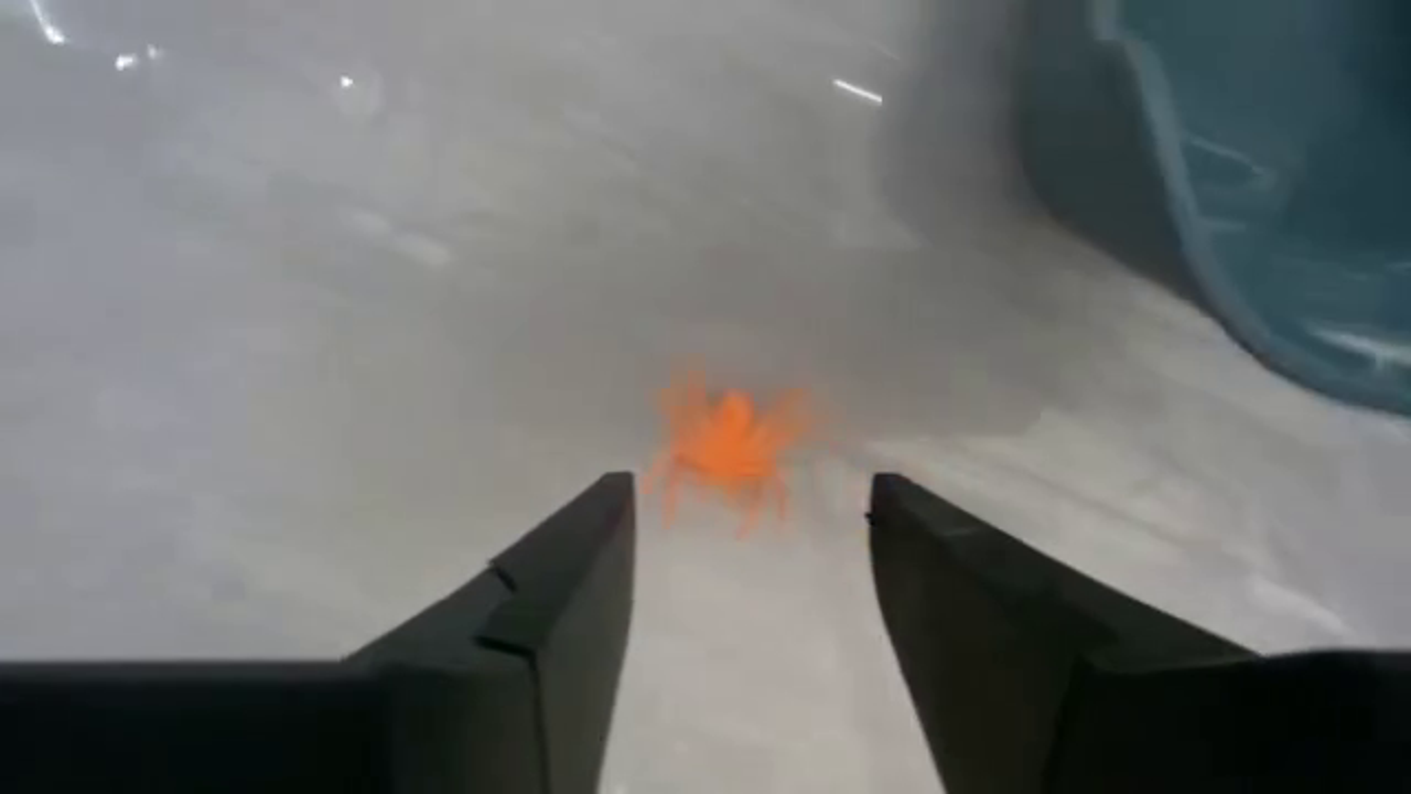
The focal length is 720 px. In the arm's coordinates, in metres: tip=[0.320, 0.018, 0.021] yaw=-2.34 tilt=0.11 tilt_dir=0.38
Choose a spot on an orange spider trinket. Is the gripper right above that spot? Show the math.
Orange spider trinket: at (726, 444)
Where the gripper would land: (772, 443)
Gap right in the picture ~ -0.009 m
Gap up in the picture ~ -0.001 m
Picture right, in the arm's axes = (cos(yaw), sin(yaw)) = (cos(-2.34), sin(-2.34)) = (-0.696, -0.718)
Picture up, in the arm's axes = (-sin(yaw), cos(yaw)) = (0.718, -0.696)
Move = gap right * picture right + gap up * picture up = -0.009 * (-0.696, -0.718) + (-0.001) * (0.718, -0.696) = (0.006, 0.007) m
New position = tip + move = (0.320, 0.018) + (0.006, 0.007) = (0.326, 0.025) m
Distance to move = sqrt(0.006**2 + 0.007**2) = 0.009 m
Lined up (within 0.02 m)? 0.009 < 0.02, so yes
